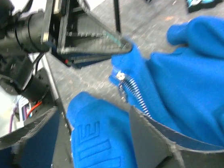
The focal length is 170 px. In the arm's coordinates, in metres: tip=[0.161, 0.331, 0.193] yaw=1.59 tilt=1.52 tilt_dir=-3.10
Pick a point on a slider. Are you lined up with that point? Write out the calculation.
Slider: at (120, 76)
Where the gripper would land, going straight down: (141, 161)
Gap right in the image ≈ 0.017 m (as if seen from straight overhead; perspective puts the point's pixel left of the landing spot)
Gap up in the image ≈ 0.062 m
Image right, in the arm's axes = (cos(yaw), sin(yaw)) = (cos(1.59), sin(1.59)) = (-0.019, 1.000)
Image up, in the arm's axes = (-sin(yaw), cos(yaw)) = (-1.000, -0.019)
Move = gap right · image right + gap up · image up = 0.017 · (-0.019, 1.000) + 0.062 · (-1.000, -0.019) = (-0.062, 0.016) m
Goal = tip + move = (0.161, 0.331) + (-0.062, 0.016) = (0.099, 0.347) m
Length of the move = √((-0.062)² + 0.016²) = 0.064 m
Lined up (within 0.02 m)? 0.064 ≥ 0.02, so no
